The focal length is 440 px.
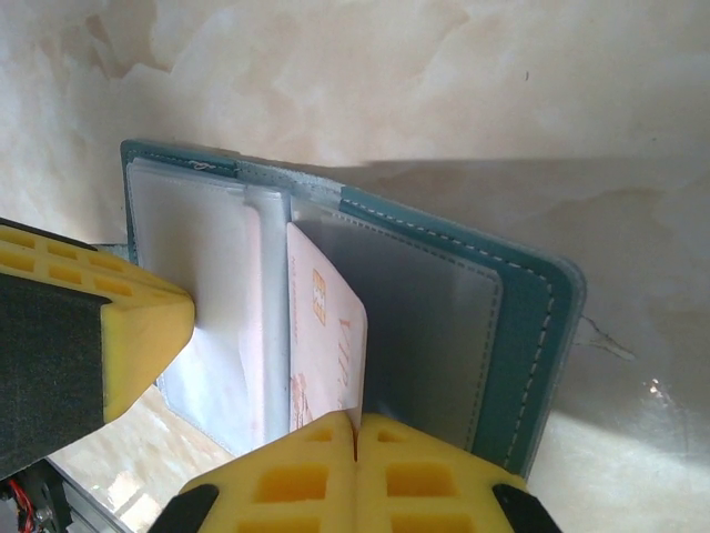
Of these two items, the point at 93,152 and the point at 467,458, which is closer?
the point at 467,458

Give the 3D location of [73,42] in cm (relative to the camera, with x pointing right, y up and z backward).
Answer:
(-10.3, 8.4, -15.8)

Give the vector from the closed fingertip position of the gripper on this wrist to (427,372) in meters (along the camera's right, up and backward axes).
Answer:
(0.017, 0.011, -0.012)

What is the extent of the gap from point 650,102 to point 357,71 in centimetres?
5.9

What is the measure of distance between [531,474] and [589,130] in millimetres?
80

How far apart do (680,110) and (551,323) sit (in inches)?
1.68

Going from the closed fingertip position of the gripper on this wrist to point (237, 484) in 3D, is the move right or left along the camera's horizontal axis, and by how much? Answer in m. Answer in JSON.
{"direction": "left", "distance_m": 0.018}

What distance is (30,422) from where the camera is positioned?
10.5 cm

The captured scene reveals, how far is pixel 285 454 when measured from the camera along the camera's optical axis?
0.238 feet

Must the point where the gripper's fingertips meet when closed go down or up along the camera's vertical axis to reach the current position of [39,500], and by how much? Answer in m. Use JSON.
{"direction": "down", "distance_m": 0.151}

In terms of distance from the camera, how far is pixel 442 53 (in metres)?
0.089

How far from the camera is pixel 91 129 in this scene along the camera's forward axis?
0.168 meters

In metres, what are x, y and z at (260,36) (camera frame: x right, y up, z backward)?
(-0.025, 0.061, -0.113)

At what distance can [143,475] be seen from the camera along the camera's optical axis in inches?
9.43

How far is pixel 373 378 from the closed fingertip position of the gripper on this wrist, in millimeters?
24

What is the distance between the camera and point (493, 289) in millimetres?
91

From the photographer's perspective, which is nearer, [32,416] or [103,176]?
[32,416]

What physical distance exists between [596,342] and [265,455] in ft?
0.225

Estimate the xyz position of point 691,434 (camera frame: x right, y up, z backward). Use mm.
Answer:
(66, -32, -85)

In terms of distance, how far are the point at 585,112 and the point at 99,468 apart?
0.323 m

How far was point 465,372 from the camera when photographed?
9.9cm

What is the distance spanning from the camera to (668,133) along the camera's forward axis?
0.240 feet

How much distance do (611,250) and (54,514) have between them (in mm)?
427

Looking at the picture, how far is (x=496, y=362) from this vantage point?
0.311 feet

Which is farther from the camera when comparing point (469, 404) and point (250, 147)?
point (250, 147)

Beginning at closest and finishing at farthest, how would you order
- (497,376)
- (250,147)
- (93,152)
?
1. (497,376)
2. (250,147)
3. (93,152)

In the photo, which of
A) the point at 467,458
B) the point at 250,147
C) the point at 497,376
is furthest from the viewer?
the point at 250,147
